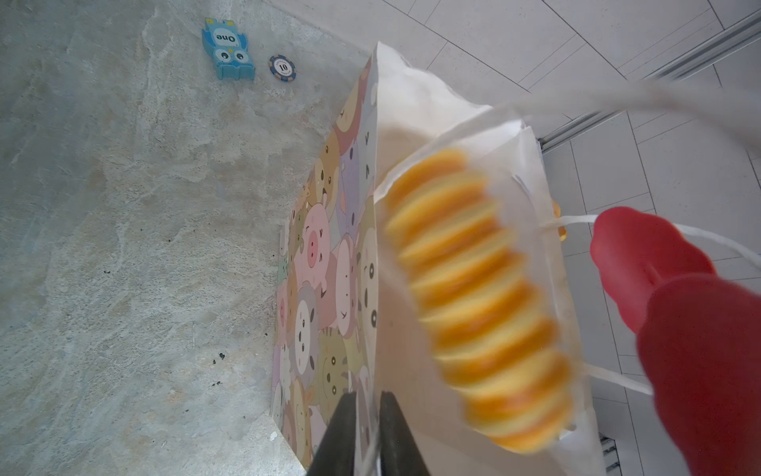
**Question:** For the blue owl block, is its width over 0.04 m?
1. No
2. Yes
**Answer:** 2

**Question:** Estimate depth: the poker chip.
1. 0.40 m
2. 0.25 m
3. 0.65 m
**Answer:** 1

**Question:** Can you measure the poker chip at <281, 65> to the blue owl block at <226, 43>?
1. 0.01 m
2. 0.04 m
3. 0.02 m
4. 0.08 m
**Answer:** 4

